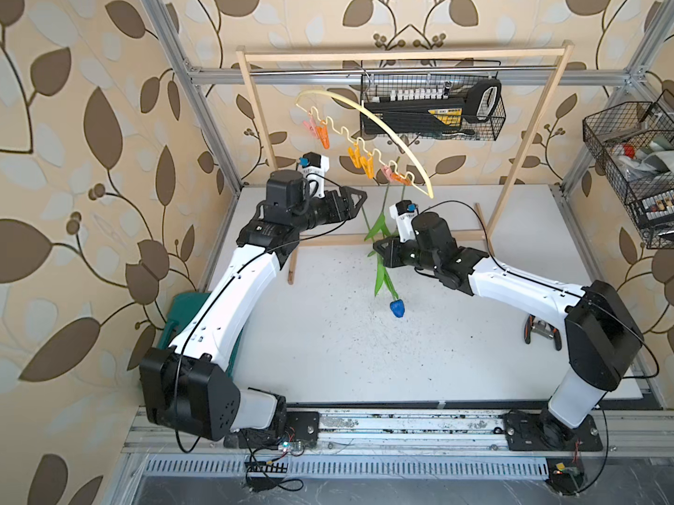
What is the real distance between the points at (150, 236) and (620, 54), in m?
1.27
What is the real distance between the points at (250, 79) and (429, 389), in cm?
77.5
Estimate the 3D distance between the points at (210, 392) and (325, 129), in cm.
62.1
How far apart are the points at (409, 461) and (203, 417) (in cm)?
49.2
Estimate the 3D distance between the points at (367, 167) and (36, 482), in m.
0.80
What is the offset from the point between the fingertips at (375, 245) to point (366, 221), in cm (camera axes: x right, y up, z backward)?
-2.1, 5.8, -1.5
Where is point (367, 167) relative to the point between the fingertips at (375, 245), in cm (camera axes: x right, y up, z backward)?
-1.9, 18.8, 1.6
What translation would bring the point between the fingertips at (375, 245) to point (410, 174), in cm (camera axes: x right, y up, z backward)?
7.8, 16.2, 8.9
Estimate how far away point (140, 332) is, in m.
0.79
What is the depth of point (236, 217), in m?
1.17
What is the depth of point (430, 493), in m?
0.69
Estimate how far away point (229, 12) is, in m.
0.83
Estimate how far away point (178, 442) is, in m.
0.40
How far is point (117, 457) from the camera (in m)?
0.73
